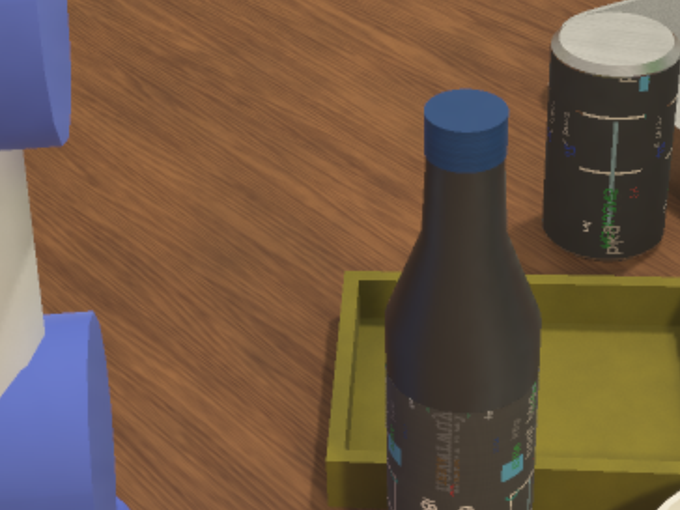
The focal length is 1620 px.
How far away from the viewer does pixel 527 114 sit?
1.017 m

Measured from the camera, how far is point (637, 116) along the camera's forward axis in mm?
833

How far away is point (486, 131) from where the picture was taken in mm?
568

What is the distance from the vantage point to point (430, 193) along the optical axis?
0.591 metres

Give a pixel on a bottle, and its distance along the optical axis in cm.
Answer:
[462,378], 61.3 cm

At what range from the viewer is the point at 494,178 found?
0.583 m

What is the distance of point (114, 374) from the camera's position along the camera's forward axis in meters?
0.823

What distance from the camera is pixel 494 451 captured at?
0.636 meters
